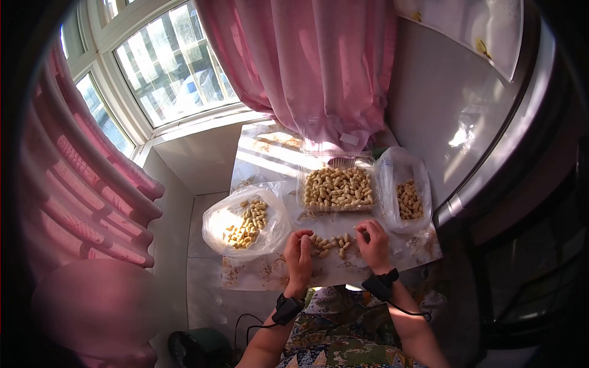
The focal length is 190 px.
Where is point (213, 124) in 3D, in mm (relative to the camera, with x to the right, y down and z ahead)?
(-437, -265, 790)

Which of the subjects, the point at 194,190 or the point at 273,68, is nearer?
the point at 273,68

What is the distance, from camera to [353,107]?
0.617 m

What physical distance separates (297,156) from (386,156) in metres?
0.286

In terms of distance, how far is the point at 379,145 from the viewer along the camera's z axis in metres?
0.623

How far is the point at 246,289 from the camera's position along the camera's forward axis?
1.295 feet

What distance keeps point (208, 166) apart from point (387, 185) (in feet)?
2.984

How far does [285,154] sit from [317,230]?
0.282 metres

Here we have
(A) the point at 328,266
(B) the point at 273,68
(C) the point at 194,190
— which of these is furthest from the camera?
(C) the point at 194,190

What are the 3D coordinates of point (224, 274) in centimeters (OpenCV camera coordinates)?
(-21.3, 24.9, 41.6)

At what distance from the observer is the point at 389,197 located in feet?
1.450

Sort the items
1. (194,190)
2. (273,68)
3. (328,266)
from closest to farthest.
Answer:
(328,266) < (273,68) < (194,190)

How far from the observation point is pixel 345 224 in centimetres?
47.6

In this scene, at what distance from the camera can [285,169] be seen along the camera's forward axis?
0.591 m

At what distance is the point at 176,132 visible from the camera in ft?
2.563

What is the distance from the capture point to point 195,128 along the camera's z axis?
0.787m

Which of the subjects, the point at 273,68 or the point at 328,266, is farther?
the point at 273,68

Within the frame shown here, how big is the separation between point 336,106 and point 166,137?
0.857m

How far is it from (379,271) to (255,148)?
553mm

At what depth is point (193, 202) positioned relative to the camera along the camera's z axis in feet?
3.761

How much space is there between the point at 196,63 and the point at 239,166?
543 mm

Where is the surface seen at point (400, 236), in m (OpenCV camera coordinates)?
(0.255, 0.150, 0.442)
